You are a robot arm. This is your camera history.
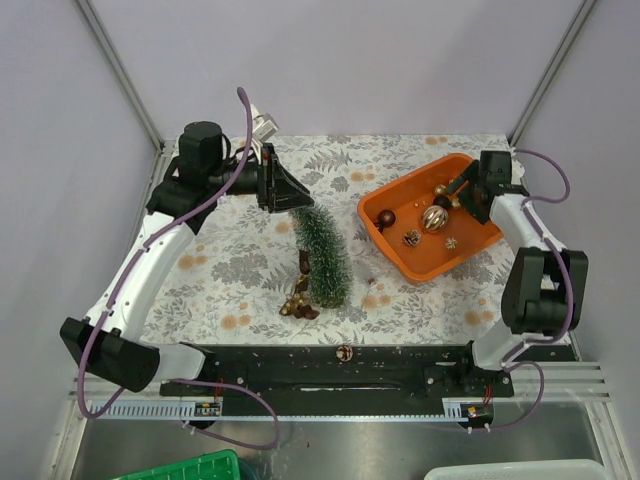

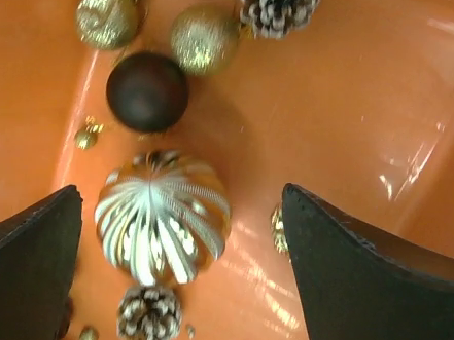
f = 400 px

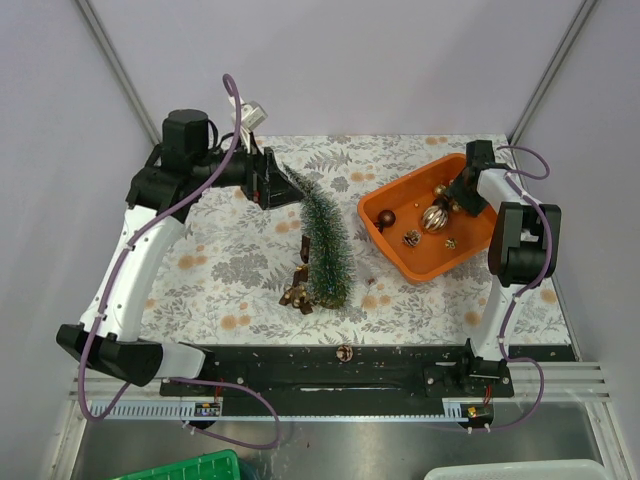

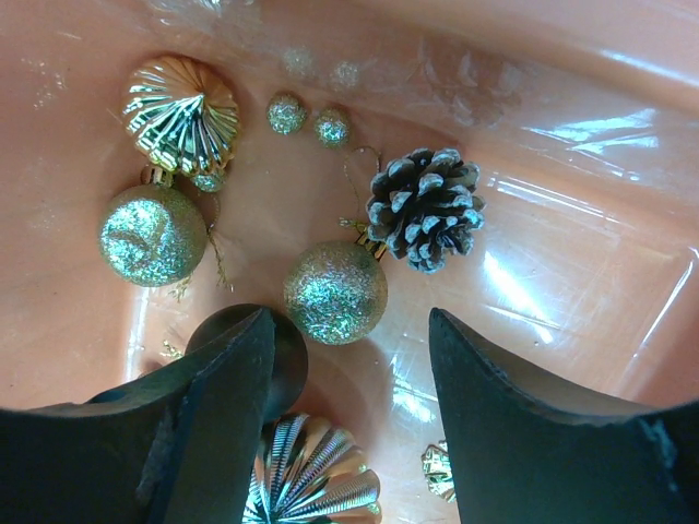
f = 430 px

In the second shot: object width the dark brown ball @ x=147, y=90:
4.6 cm
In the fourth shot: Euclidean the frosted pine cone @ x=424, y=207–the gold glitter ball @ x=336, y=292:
3.8 cm
